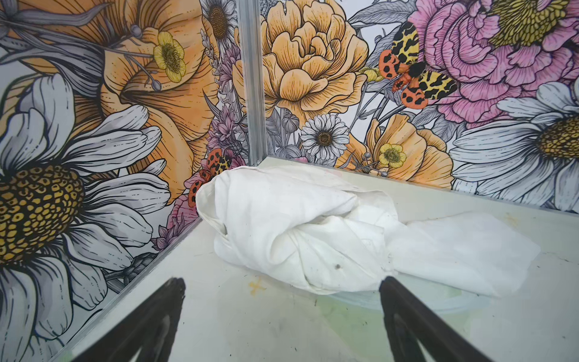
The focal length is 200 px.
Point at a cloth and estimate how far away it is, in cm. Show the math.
Pixel: (320, 233)
Opposite edges: (196, 194), (519, 287)
Span in the image = sqrt((519 - 196)^2 + (287 - 194)^2) = 336 px
True span: about 44.8 cm
Depth = focal length * true span / span in the image = 200 * 44.8 / 336 = 26.7 cm
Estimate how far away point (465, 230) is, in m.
0.333
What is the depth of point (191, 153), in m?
0.400
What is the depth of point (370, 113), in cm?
47.1
